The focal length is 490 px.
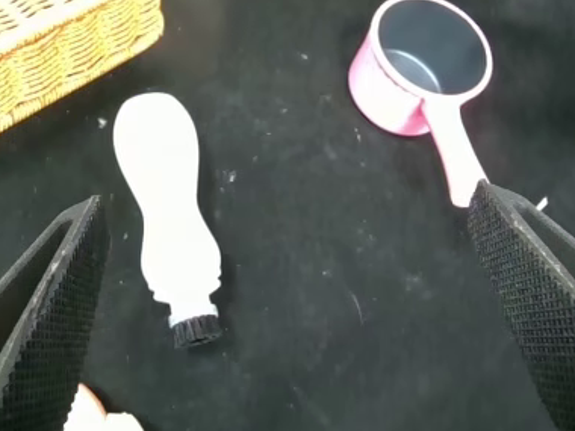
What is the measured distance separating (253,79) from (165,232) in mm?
144

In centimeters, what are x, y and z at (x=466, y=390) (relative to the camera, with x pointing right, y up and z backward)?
(10.8, -10.7, -30.3)

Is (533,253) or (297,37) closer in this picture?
(533,253)

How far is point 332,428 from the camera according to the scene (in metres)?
0.273

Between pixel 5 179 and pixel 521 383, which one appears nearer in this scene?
pixel 5 179

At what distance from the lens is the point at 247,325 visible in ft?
0.929

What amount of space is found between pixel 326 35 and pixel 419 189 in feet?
0.465

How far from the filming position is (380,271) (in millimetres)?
319

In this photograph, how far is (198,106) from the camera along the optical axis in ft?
1.085

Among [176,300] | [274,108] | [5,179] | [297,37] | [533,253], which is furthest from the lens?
[297,37]

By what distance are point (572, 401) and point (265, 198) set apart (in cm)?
24.2

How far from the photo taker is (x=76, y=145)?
0.298 metres

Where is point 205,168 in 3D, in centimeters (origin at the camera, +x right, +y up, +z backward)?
(-5.4, 3.0, -31.4)

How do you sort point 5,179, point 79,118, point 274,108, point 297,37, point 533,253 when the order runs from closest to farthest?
point 533,253 < point 5,179 < point 79,118 < point 274,108 < point 297,37

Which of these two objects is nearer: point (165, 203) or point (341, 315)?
point (165, 203)

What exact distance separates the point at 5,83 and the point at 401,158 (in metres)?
0.260

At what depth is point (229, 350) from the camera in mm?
275

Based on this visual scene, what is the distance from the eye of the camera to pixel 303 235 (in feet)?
1.031

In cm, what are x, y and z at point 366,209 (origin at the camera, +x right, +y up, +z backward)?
(5.3, 0.4, -33.4)

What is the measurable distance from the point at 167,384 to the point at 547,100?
1.226 feet

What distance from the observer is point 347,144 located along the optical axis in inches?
13.81

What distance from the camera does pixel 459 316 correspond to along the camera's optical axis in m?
0.321

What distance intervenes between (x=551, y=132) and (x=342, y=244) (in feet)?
0.706
